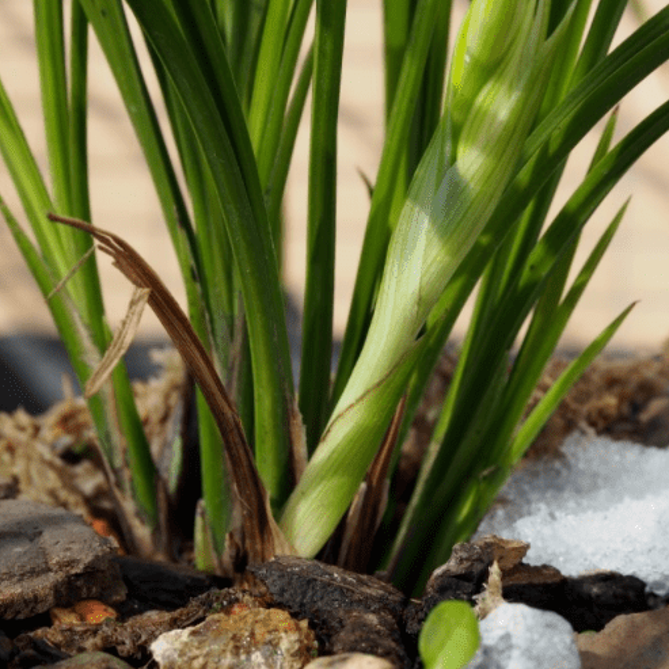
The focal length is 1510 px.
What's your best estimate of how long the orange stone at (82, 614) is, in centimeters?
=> 1 centimetre
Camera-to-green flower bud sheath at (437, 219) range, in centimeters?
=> 21 centimetres
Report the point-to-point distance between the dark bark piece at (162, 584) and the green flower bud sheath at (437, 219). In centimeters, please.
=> 8 centimetres
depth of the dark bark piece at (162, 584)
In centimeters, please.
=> 24 centimetres
